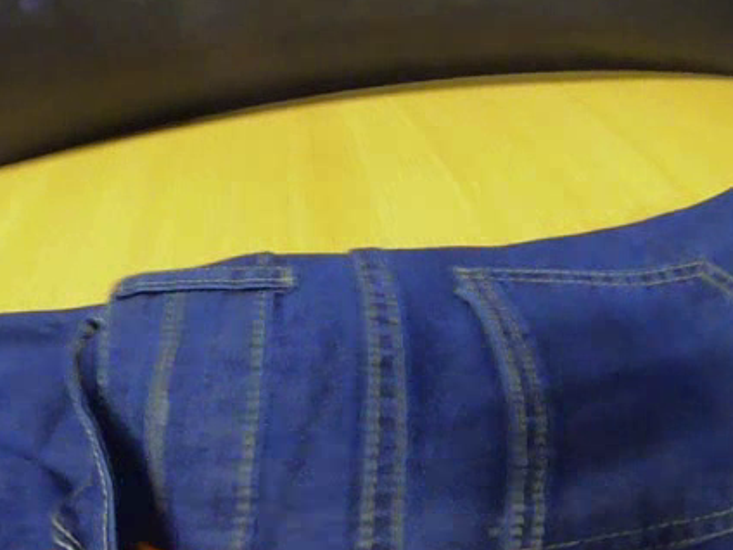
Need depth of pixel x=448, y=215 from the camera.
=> 29.7cm.
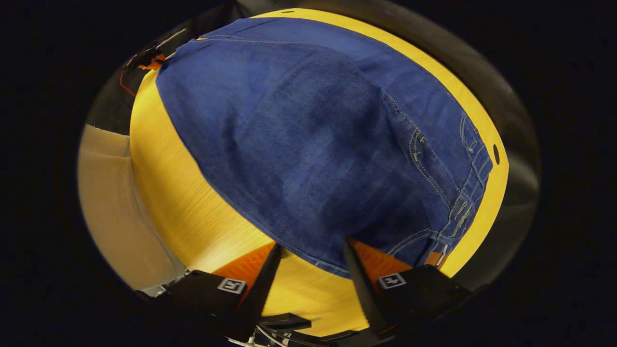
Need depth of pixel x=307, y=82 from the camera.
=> 13.5cm.
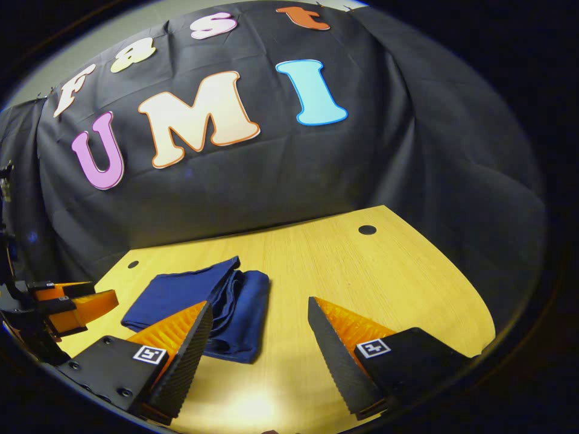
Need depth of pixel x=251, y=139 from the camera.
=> 53.3cm.
